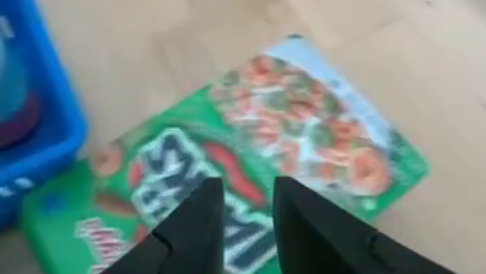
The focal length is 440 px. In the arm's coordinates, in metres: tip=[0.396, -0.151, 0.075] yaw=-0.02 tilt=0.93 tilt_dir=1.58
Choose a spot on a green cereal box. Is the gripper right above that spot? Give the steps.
Green cereal box: at (281, 121)
Where the gripper would land: (241, 233)
Offset right in the picture ≈ 0.016 m
Offset up in the picture ≈ 0.040 m
Picture right, in the arm's axes = (cos(yaw), sin(yaw)) = (cos(-0.02), sin(-0.02)) = (1.000, -0.020)
Picture up, in the arm's axes = (-sin(yaw), cos(yaw)) = (0.020, 1.000)
Move = offset right × picture right + offset up × picture up = 0.016 × (1.000, -0.020) + 0.040 × (0.020, 1.000) = (0.017, 0.040) m
New position = tip + move = (0.396, -0.151) + (0.017, 0.040) = (0.413, -0.111) m
Distance to move = √(0.017² + 0.040²) = 0.043 m
Lined up (within 0.02 m)? 0.043 ≥ 0.02, so no
